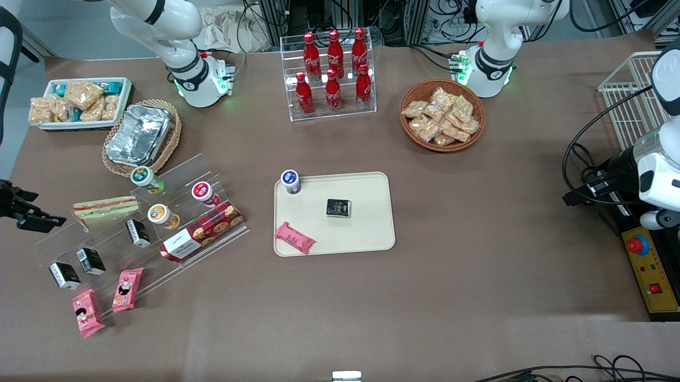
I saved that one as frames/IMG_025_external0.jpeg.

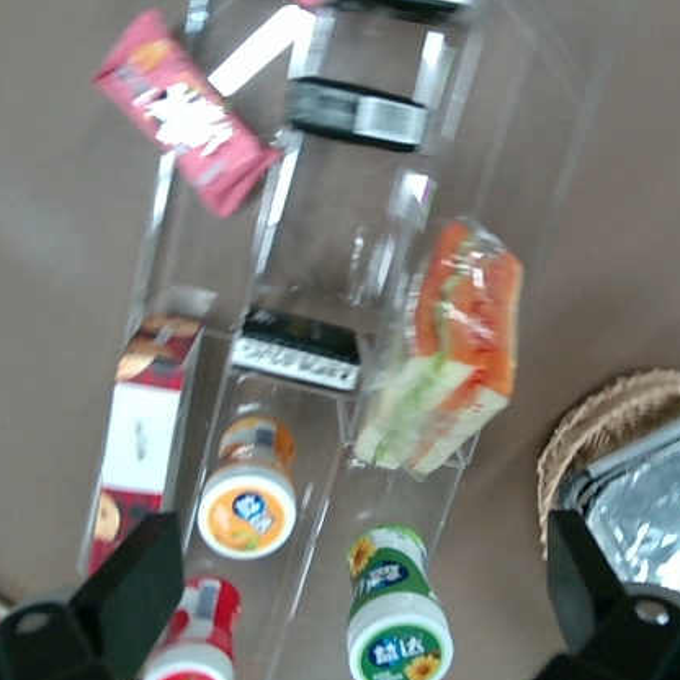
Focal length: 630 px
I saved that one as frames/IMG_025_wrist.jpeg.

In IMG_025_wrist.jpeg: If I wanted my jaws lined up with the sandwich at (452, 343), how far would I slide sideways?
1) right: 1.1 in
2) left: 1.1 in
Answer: 1)
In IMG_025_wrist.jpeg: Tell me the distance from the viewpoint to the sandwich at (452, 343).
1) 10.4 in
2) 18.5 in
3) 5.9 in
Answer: 1)
